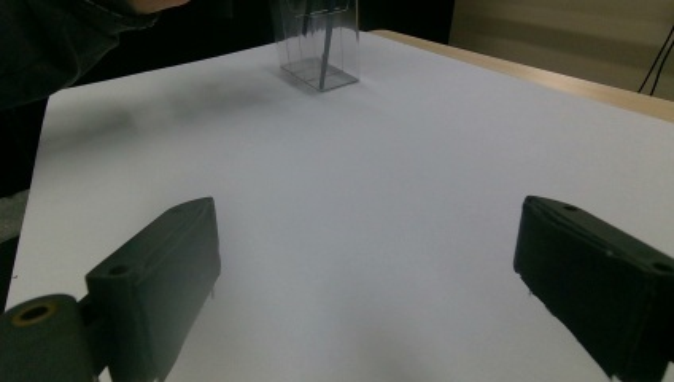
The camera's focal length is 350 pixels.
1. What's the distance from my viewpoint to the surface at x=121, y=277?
approx. 2.3 in
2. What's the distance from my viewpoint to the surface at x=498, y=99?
approx. 14.4 in
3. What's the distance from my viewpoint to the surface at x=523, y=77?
approx. 18.0 in
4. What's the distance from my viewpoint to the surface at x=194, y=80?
approx. 19.3 in
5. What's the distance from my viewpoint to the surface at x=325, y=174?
approx. 11.1 in
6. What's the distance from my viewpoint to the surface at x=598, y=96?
approx. 15.5 in
